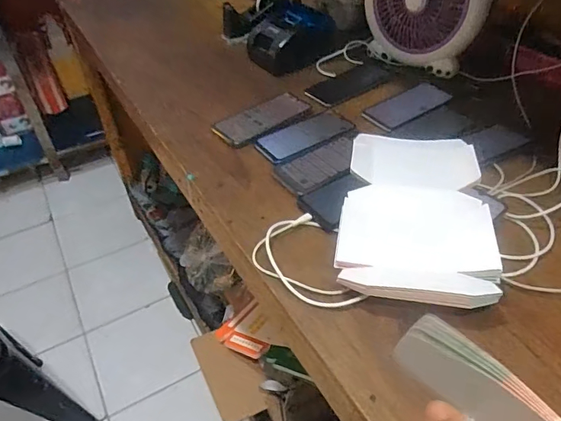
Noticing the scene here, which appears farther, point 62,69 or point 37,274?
point 62,69

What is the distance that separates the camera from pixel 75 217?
165.7 cm

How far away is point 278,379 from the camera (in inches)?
33.35

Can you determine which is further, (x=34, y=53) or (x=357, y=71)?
(x=34, y=53)

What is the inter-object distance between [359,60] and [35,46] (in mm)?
1255

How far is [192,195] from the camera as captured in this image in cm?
67.3

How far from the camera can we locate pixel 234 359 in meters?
0.90

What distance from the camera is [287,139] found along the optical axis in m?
0.72

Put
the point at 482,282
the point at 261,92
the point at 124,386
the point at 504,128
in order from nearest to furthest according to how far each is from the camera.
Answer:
1. the point at 482,282
2. the point at 504,128
3. the point at 261,92
4. the point at 124,386

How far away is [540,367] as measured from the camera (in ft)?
1.42

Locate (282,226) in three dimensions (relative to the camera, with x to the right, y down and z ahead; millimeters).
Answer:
(3, 21, 578)

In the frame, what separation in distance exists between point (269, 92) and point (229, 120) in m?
0.10

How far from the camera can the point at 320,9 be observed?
1.01 m

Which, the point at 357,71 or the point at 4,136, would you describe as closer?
the point at 357,71

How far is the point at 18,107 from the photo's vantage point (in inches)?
67.92

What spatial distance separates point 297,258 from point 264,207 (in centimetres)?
10.8

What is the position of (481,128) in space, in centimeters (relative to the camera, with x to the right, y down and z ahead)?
(32.0, -13.0, 71.3)

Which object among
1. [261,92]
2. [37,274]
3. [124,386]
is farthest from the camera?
[37,274]

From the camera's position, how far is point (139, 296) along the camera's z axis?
1.55 meters

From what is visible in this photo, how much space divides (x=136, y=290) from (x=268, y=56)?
100.4 centimetres

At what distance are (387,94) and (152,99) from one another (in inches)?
16.19

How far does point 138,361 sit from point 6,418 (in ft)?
1.08

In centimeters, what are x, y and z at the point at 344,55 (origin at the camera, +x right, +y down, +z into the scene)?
(12.9, -31.2, 91.6)
